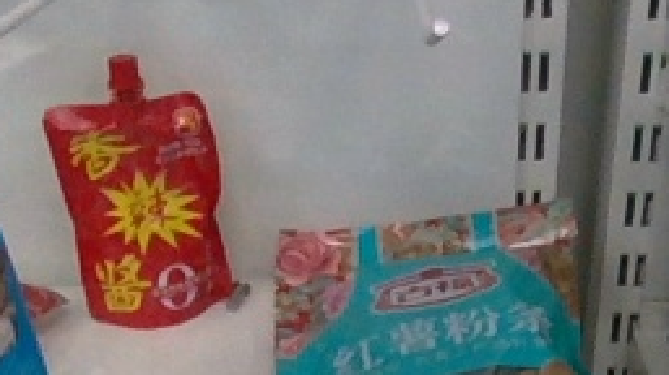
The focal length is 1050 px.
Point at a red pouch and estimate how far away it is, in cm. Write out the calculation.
Pixel: (136, 157)
Endpoints: (112, 58), (175, 322)
Size in pixels = √((175 − 112)² + (322 − 58)²) = 271 px
Physical size ≈ 17.4 cm
Distance from the camera = focal length × physical size / size in pixels = 1050 × 17.4 / 271 = 67.4 cm
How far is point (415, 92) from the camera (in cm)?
67.7
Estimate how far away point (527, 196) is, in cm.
72.2
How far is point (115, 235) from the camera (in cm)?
64.7
